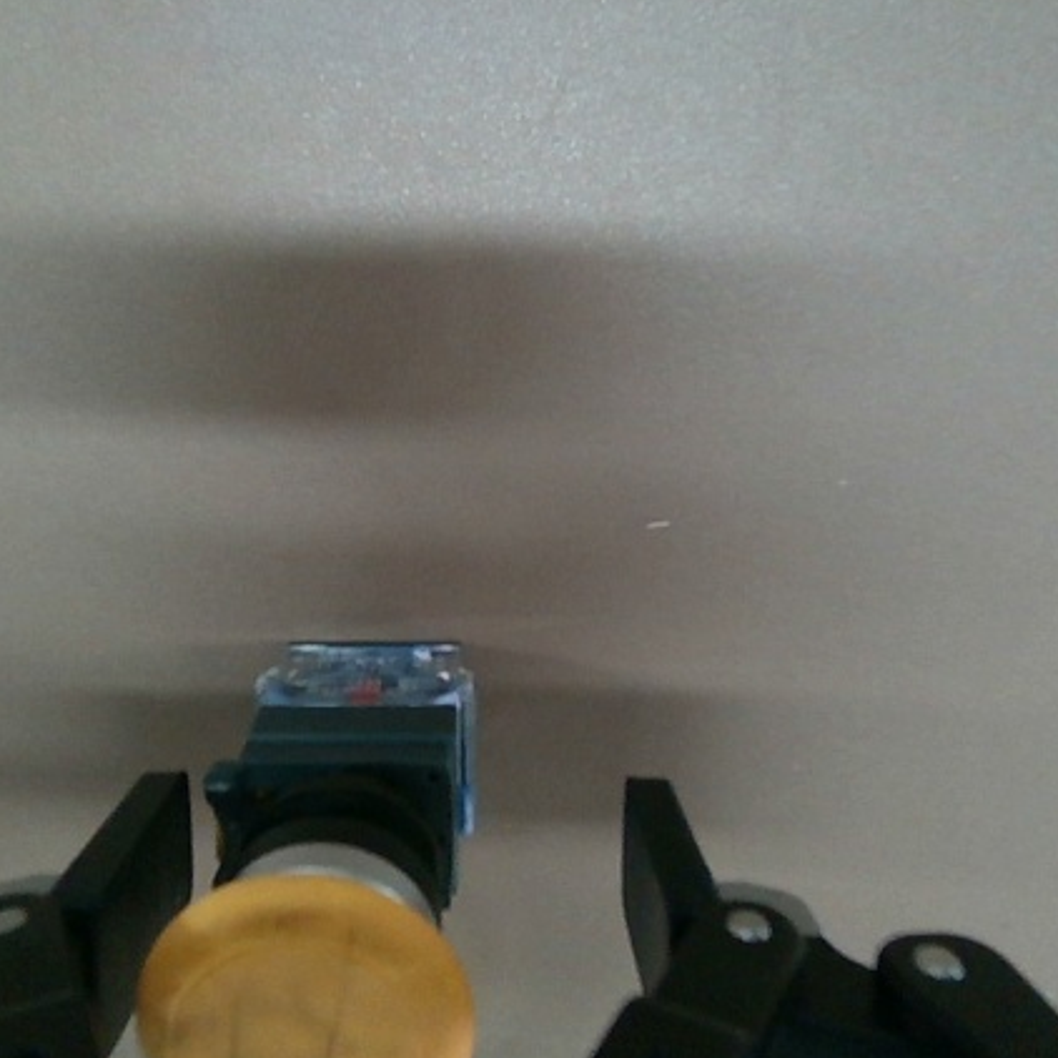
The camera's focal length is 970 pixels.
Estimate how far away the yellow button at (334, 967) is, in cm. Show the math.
Actual size ≈ 3.5 cm
Edge pixels: (146, 967), (462, 967)
Size in the image = 462 - 146 = 316 px
Distance = focal length · actual size / size in the image = 970 · 3.5 / 316 = 10.7 cm
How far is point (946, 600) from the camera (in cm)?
17.9
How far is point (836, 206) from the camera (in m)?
0.163
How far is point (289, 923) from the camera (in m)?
0.105
